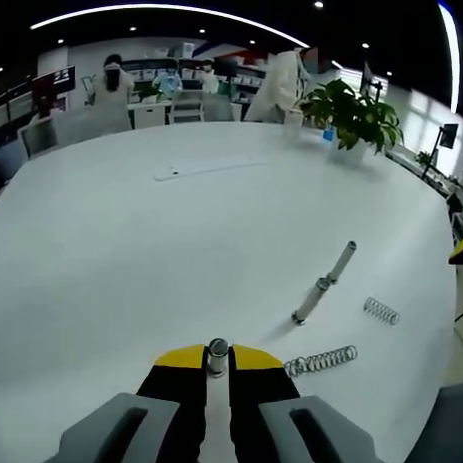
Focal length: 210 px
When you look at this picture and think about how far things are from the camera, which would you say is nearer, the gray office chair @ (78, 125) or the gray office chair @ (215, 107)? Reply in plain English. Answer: The gray office chair @ (78, 125) is the nearer one.
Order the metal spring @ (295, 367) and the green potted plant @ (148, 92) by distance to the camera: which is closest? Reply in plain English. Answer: The metal spring, I think.
